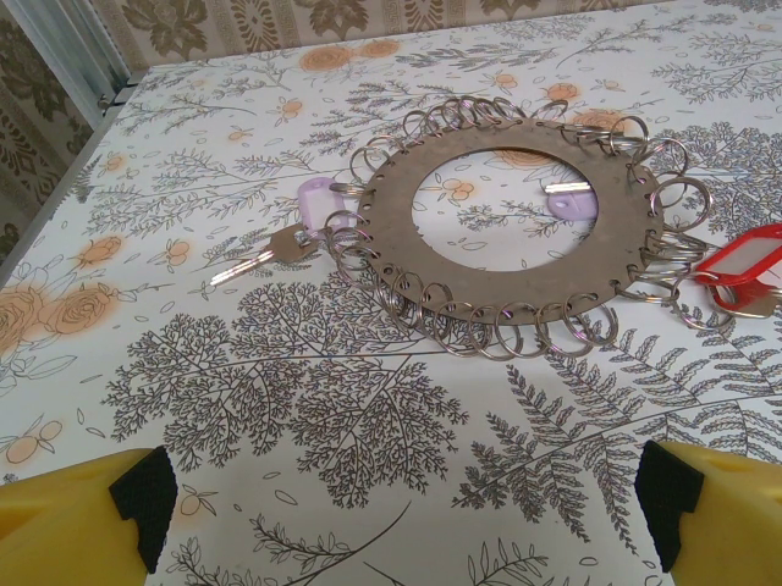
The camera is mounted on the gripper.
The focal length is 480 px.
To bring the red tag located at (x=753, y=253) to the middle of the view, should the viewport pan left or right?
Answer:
Right.
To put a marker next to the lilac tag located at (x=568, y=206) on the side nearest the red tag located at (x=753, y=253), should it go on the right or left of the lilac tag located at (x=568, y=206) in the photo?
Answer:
Right.
